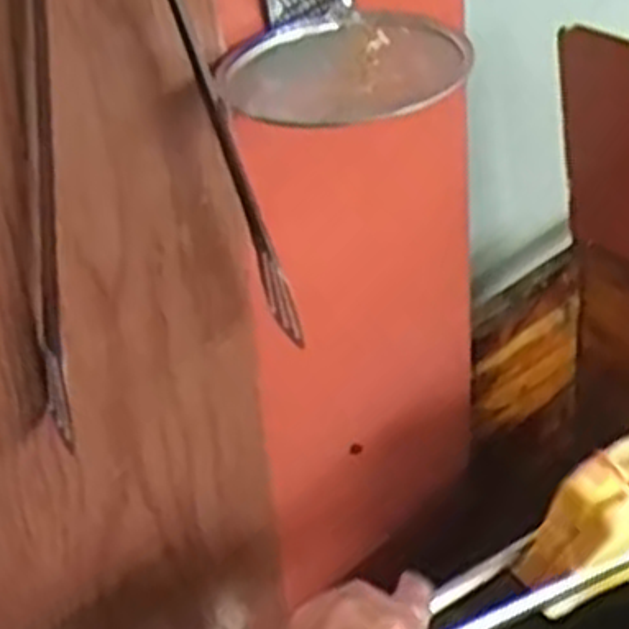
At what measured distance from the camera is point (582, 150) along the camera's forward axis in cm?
84.5

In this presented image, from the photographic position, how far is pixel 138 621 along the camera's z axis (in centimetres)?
70.6

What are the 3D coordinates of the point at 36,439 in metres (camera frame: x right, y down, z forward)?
(-0.136, 0.061, 0.582)

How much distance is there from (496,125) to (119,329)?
420mm

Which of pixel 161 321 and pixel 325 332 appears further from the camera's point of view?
pixel 325 332

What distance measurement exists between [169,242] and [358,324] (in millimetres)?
159

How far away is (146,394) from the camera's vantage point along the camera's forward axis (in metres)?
0.623

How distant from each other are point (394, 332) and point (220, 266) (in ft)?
0.502

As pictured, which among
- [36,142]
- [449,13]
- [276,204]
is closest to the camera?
[36,142]

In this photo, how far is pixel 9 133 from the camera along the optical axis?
0.485m

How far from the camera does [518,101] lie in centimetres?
88.2

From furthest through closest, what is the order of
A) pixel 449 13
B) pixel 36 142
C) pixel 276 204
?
1. pixel 449 13
2. pixel 276 204
3. pixel 36 142

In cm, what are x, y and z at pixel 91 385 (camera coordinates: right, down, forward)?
(-11.2, 3.5, 59.0)

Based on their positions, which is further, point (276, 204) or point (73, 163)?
point (276, 204)

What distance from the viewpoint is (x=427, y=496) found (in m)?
0.870

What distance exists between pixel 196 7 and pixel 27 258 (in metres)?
0.139

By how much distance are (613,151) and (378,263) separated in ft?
0.861

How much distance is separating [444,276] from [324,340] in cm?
9.7

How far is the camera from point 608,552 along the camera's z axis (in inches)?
25.16

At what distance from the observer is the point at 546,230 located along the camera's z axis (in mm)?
978

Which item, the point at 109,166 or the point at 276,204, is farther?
the point at 276,204

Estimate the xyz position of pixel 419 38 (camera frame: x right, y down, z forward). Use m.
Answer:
(0.052, -0.138, 0.552)

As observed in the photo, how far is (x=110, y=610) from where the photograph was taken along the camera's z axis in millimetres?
691
